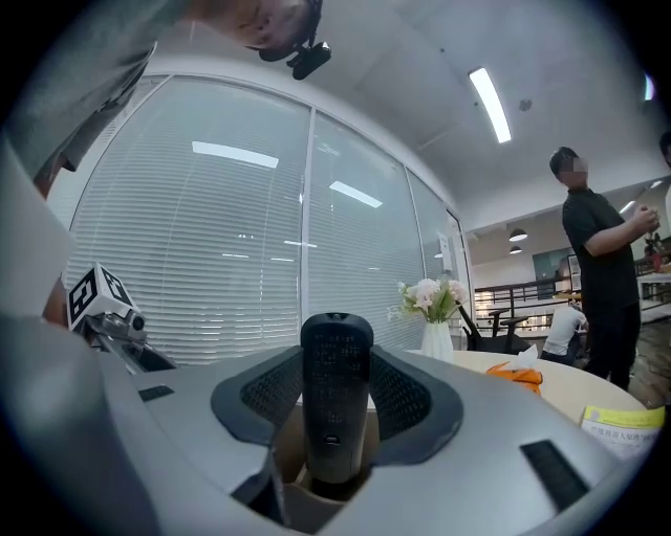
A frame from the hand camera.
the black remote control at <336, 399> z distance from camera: 9 cm
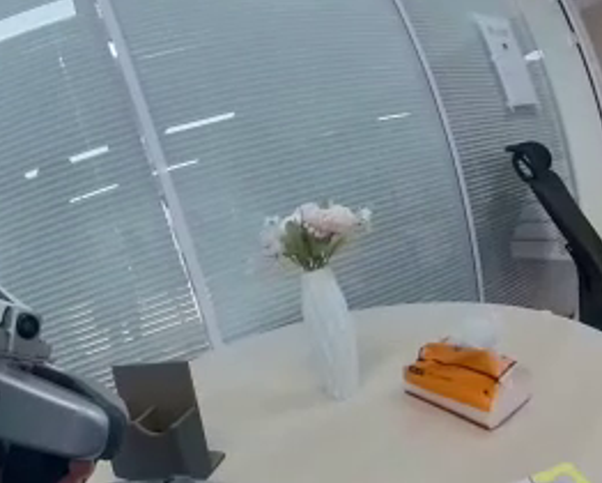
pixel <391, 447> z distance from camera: 40 cm
